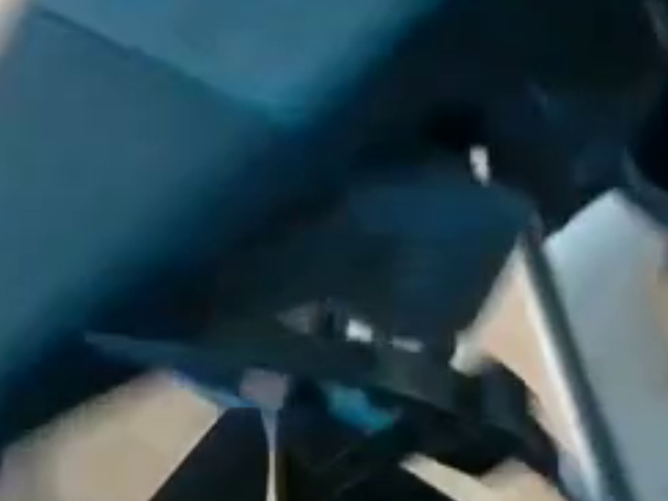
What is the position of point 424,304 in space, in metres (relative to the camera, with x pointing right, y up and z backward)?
(0.011, -0.007, -0.118)

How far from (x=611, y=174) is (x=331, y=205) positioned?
2.29 inches

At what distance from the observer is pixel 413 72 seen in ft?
0.279

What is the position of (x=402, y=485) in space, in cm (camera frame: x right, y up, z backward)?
(0.6, -2.2, -8.3)

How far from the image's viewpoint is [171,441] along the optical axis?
18.5 centimetres

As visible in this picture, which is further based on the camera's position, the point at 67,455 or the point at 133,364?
the point at 67,455

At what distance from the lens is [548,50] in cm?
9.9

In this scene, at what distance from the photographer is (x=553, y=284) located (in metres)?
0.367

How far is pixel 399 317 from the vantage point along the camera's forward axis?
0.383 ft

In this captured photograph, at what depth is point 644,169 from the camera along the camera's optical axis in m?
0.139

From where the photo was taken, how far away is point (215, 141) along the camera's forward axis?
0.073 m

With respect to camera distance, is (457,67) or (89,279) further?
(457,67)

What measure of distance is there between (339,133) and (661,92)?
65mm

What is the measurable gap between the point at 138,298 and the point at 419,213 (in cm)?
4.3

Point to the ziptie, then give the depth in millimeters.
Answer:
(334, 485), 82 millimeters

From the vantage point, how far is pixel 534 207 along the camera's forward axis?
11.6 cm

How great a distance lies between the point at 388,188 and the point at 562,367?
240 mm

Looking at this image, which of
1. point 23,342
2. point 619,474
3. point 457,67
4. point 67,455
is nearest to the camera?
point 23,342
